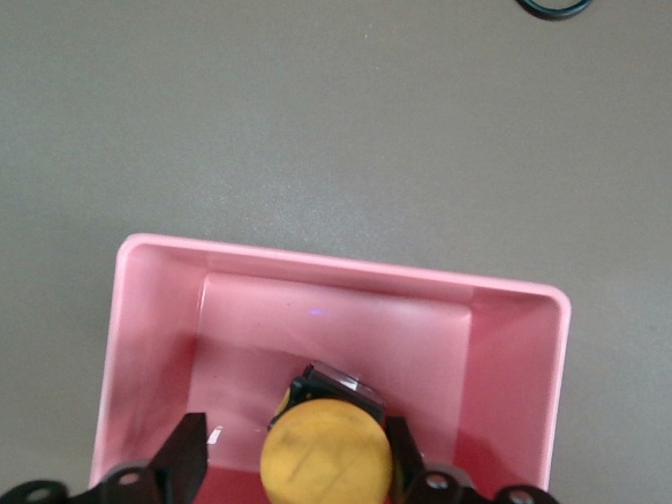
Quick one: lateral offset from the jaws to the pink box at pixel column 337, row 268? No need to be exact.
Right 14 millimeters.
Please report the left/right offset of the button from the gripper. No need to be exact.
Right 10 millimeters.
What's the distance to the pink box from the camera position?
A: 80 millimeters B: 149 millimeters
B
